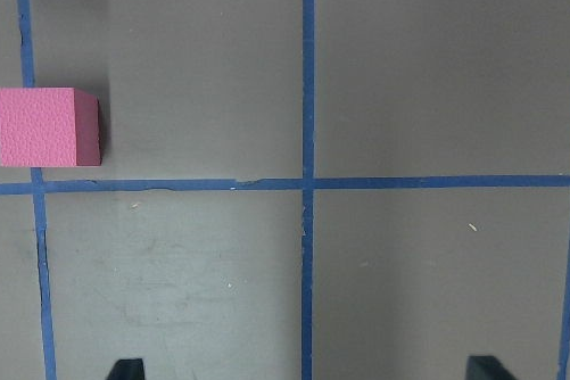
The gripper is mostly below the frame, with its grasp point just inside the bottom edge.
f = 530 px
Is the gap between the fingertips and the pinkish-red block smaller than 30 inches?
Yes
